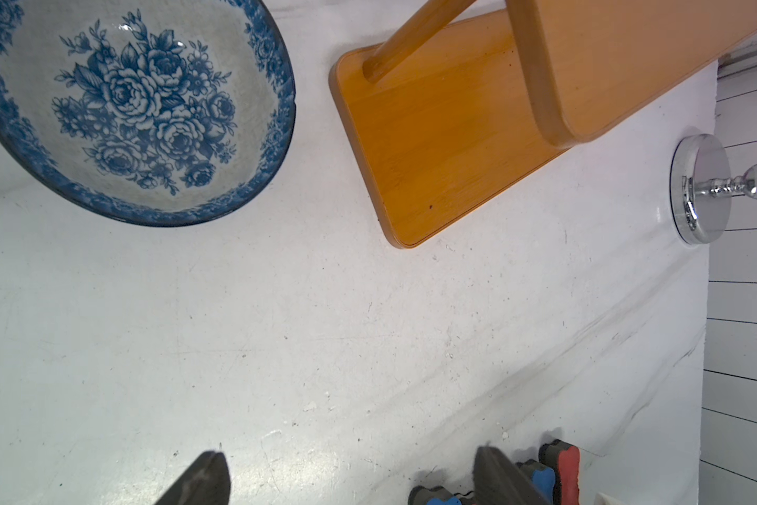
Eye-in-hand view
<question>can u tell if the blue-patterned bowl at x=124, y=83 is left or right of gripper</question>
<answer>Left.</answer>
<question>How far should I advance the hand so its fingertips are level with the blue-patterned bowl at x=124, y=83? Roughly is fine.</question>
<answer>Approximately 13 centimetres.</answer>
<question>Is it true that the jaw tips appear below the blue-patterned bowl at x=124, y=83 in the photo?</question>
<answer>Yes.</answer>
